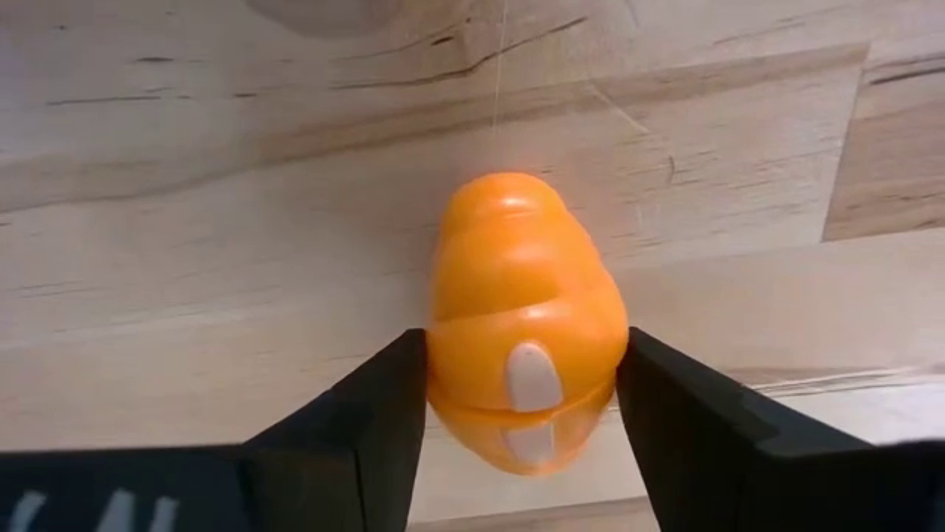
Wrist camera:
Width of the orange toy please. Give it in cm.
3.9 centimetres
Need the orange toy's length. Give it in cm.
6.0 centimetres
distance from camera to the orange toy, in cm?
8.7 centimetres
